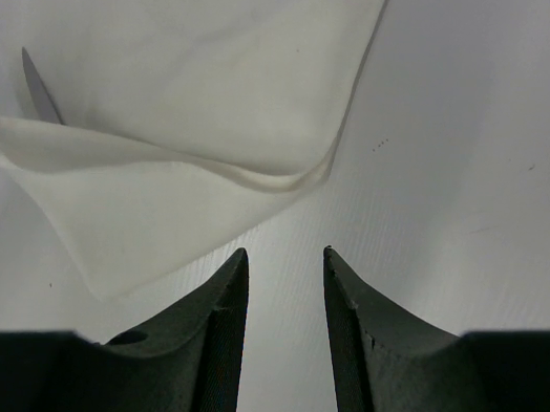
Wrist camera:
- how far apart point [245, 173] and point [92, 37]
Answer in centimetres. Round it.
- About 19 cm
- How far into the scene is point [68, 275], counting from the camera? Answer in centimetres. Round it.
- About 40 cm
- If I'm looking through this camera, how far away is point [81, 81]? Answer in centimetres. Round it.
- About 38 cm
- Let me know whether point [251, 245] is farther from the camera than 23 cm. Yes or no?
- Yes
- In this picture, how far from the camera is point [211, 145]? Answer in centimetres. Round it.
- About 35 cm
- How far away from the viewer does point [87, 18] sit? Answer in centimetres. Round it.
- About 37 cm
- How far do you reckon point [87, 18] is from point [251, 245]? Answer in centimetres. Round it.
- About 25 cm
- Estimate the distance that separates point [81, 81] and point [211, 145]. Answer in centimetres. Round it.
- About 14 cm
